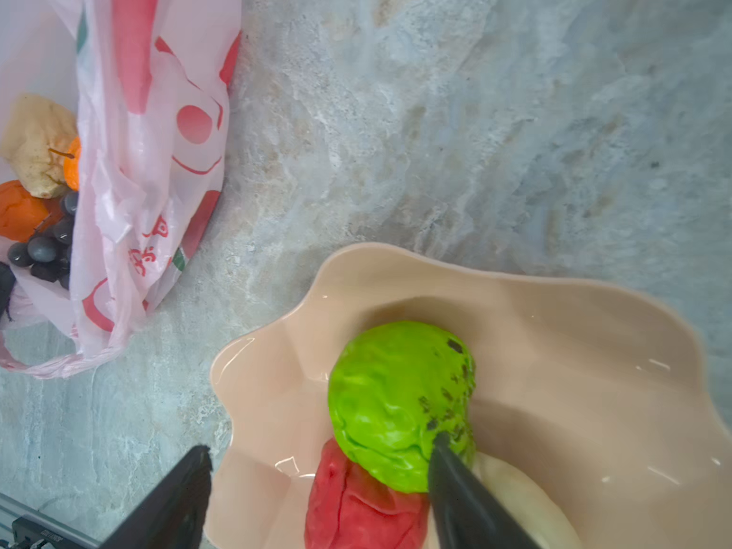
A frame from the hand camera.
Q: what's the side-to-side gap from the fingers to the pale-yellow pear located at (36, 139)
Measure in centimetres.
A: left by 22.3
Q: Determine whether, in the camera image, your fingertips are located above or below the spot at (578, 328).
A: below
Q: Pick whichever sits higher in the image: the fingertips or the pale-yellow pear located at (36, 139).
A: the pale-yellow pear located at (36, 139)
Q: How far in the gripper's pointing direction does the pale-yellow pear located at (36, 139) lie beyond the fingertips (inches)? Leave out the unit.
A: 8.6
